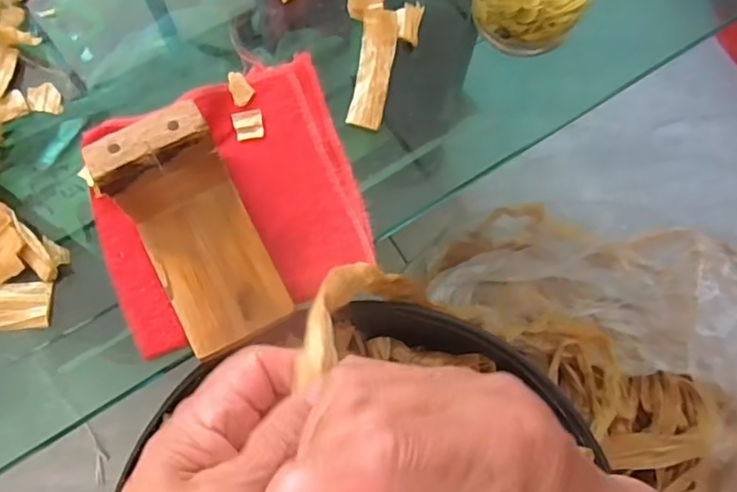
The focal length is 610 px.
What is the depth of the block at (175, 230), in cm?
32.1
